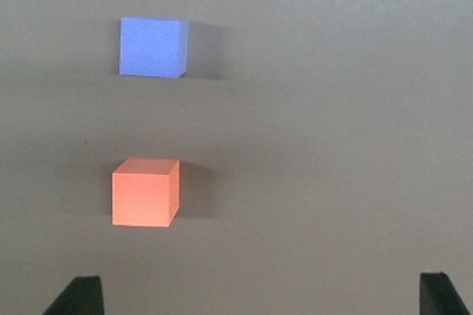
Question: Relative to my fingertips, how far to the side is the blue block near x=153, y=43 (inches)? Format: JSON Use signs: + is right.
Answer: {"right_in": -5.3}

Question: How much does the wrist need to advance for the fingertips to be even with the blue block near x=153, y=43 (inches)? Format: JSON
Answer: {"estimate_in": 16.0}

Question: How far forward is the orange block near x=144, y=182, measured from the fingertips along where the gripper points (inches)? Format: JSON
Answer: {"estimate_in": 16.3}

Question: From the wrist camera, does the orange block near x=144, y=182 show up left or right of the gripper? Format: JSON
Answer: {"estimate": "left"}

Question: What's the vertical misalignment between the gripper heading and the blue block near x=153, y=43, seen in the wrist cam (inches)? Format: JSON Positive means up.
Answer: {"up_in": 2.4}

